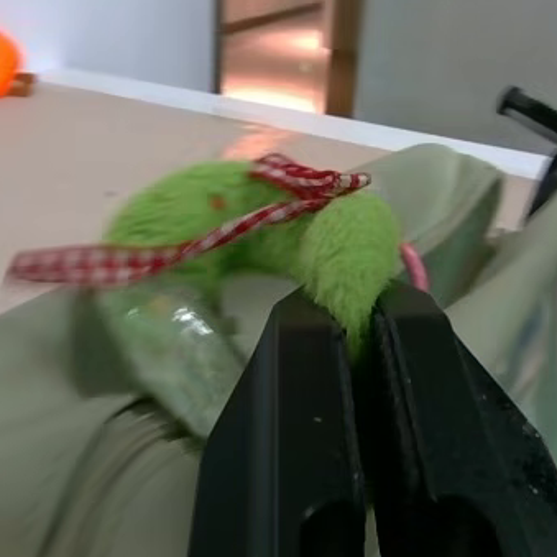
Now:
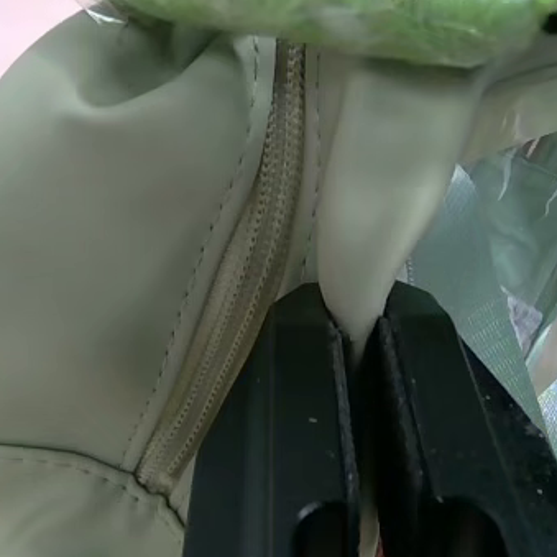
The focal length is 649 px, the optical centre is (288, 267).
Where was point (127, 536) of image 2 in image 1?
out of view
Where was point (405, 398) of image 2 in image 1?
on the gripper
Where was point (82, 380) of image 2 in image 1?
out of view
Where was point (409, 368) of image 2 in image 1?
on the gripper
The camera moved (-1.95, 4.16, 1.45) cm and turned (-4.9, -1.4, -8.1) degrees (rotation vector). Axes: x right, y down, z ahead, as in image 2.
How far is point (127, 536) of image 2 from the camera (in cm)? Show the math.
In image 1: out of view, so can't triangulate
Depth ~ 11.5 cm
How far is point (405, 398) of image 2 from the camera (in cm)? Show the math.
In image 1: it moves with the camera, so can't triangulate
Depth ~ 6.7 cm
